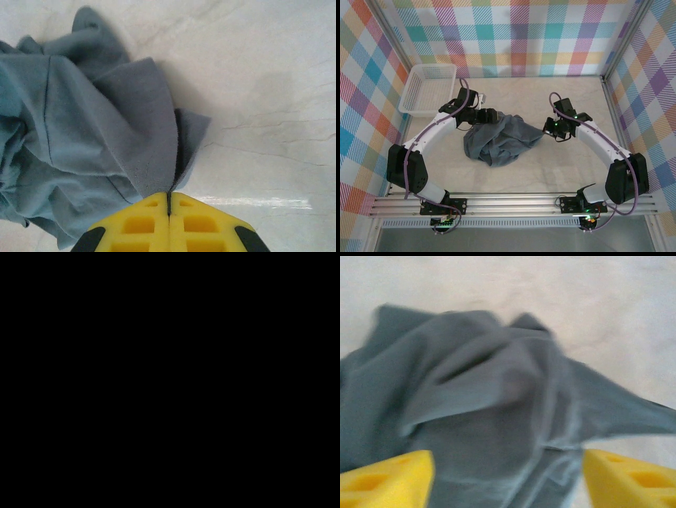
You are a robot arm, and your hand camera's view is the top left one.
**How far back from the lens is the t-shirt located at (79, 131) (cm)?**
19.8 cm

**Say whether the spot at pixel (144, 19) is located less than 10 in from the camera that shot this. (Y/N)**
Y

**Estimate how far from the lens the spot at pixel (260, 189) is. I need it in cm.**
18.6 cm

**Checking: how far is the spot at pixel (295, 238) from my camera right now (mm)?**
180 mm

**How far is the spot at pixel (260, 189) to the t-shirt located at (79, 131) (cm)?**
17.8 cm

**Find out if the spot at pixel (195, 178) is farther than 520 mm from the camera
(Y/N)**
N

